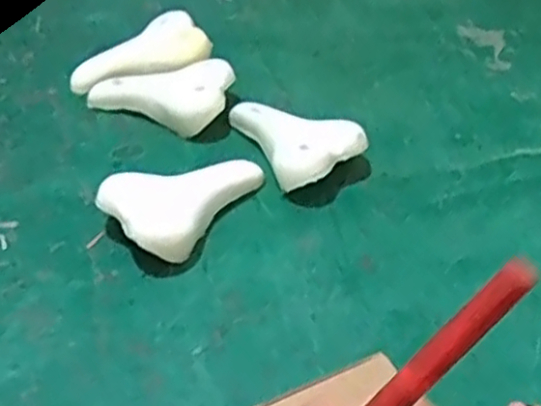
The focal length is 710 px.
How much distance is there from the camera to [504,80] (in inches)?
53.46

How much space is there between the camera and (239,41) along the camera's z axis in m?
1.364

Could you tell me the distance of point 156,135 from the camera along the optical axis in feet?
3.954

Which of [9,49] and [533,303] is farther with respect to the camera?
[9,49]

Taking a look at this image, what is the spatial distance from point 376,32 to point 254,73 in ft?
0.934

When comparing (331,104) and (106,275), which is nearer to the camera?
(106,275)

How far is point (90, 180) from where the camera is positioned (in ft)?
3.699

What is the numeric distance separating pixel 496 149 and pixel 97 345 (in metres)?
0.723

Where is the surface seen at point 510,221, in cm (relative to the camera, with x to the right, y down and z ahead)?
(35.9, 2.8, 106.1)

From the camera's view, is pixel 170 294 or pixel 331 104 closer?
pixel 170 294

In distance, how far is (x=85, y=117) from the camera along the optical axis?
1246mm

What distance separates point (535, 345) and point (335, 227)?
0.328m

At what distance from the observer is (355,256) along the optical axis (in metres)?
1.024

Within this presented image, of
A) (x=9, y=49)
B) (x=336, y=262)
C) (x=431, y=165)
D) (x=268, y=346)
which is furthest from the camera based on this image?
(x=9, y=49)

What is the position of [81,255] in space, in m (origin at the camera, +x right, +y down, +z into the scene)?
(-0.264, 0.074, 1.006)

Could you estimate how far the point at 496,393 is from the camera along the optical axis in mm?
905

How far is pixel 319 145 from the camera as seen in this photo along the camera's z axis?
1.070 meters

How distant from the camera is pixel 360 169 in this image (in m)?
1.120

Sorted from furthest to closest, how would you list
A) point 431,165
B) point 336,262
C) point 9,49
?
point 9,49, point 431,165, point 336,262

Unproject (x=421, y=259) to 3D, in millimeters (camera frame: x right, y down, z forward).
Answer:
(215, 80, 1011)

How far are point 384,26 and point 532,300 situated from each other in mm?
708

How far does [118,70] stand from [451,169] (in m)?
0.604

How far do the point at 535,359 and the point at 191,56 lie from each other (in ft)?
2.517
